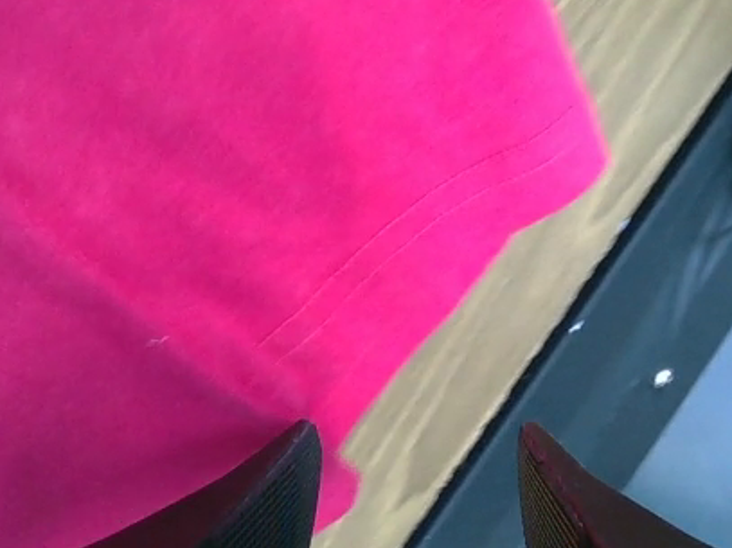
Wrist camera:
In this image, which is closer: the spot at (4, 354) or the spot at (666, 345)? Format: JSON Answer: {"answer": "spot at (4, 354)"}
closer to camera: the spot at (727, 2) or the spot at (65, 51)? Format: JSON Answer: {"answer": "spot at (65, 51)"}
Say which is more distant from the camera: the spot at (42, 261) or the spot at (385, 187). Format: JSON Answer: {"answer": "spot at (385, 187)"}
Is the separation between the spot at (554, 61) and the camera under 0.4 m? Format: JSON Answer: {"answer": true}
